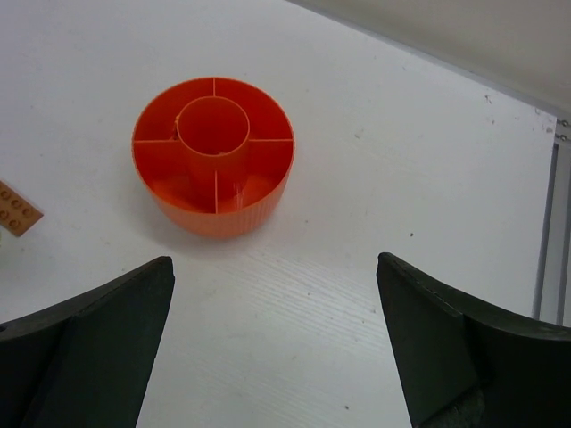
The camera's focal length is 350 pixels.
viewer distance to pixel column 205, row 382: 34 centimetres.
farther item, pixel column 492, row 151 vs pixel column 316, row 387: Pixel column 492, row 151.
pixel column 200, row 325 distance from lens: 36 centimetres.
